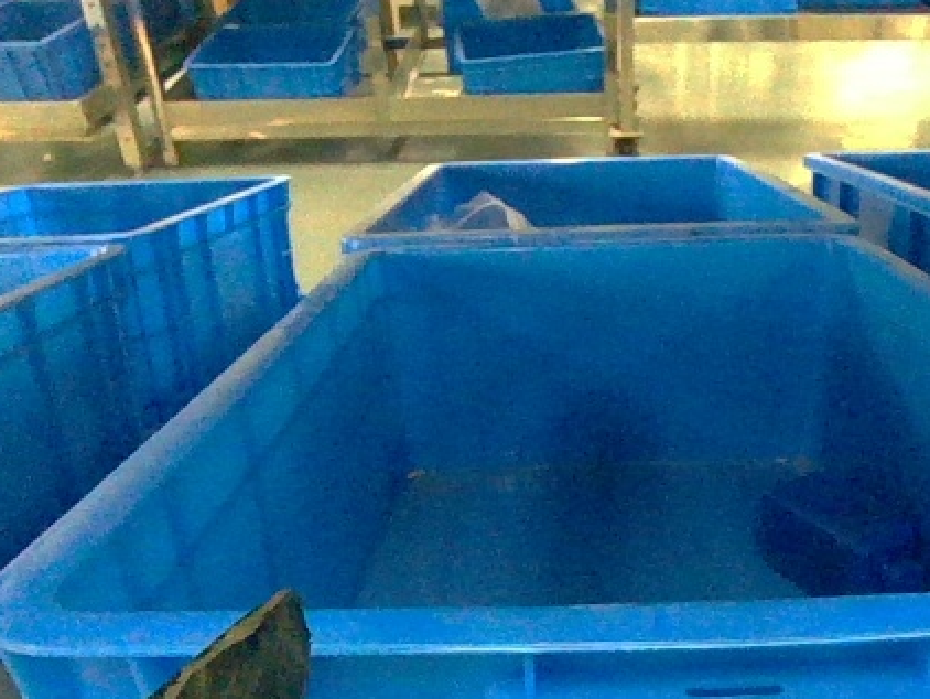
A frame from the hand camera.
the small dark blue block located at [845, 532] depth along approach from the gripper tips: 10.6 inches
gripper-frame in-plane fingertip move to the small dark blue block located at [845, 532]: right: 4.6 inches, down: 7.6 inches
